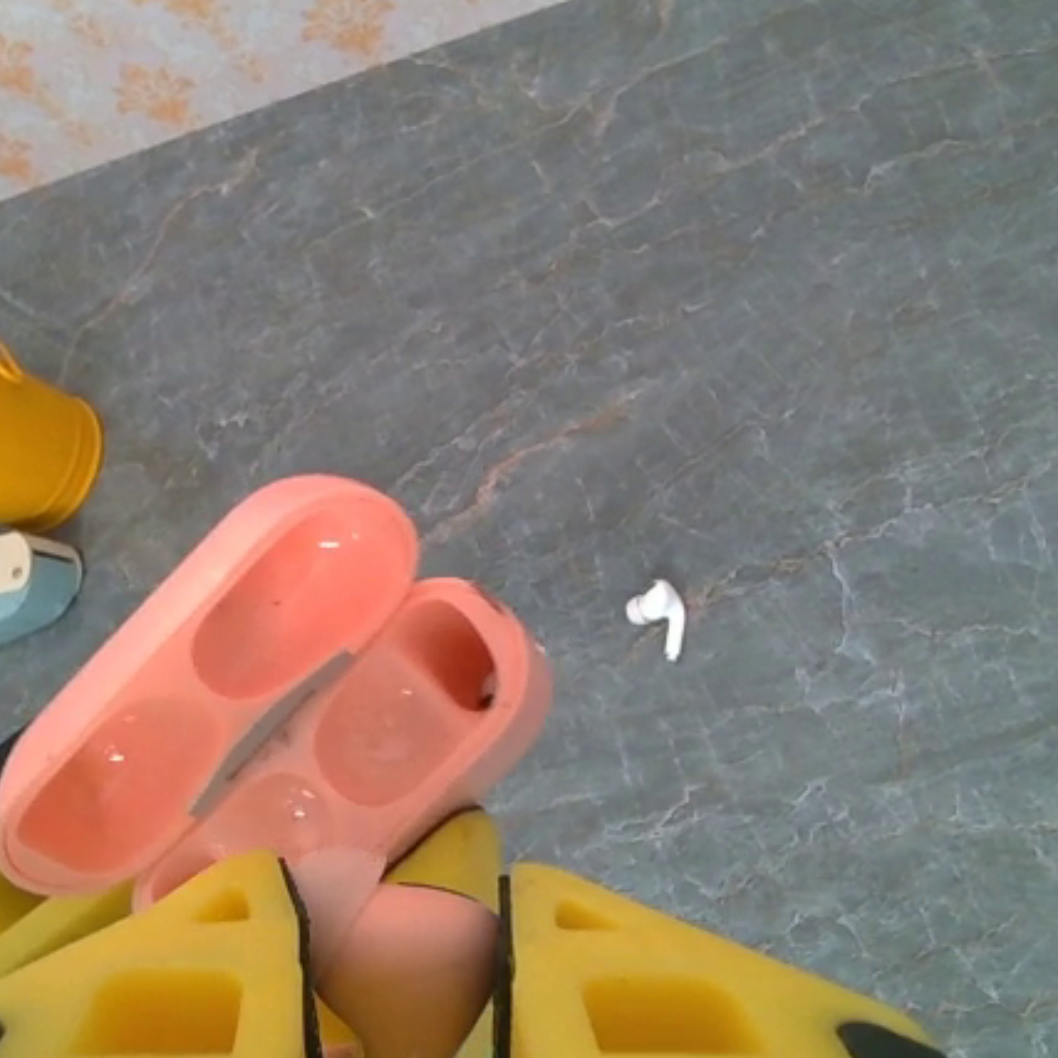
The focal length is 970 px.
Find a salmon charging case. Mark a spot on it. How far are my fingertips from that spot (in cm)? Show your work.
Where the fingertips would meet: at (420, 913), depth ≈ 9.3 cm
Salmon charging case: at (298, 699), depth ≈ 11.6 cm
Forward = object depth − fingertip depth = 11.6 − 9.3 = 2.3 cm
Right of the fingertips ≈ -1.4 cm
Down from the fingertips ≈ -1.7 cm
Straight-line distance = √(forward² + right² + down²) = √(2.3² + (-1.4)² + (-1.7)²) = 3.2 cm
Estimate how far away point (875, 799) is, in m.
0.356
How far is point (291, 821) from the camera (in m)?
0.117
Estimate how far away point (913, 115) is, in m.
0.417
